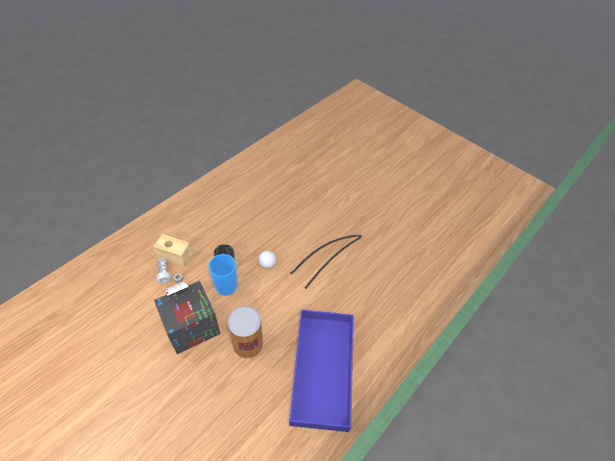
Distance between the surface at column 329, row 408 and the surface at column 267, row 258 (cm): 36.7
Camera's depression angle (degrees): 53
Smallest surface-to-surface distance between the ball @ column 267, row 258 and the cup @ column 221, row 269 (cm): 6.6
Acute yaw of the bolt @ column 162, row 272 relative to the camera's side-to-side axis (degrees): 73
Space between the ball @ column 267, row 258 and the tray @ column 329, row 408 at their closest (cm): 14.4
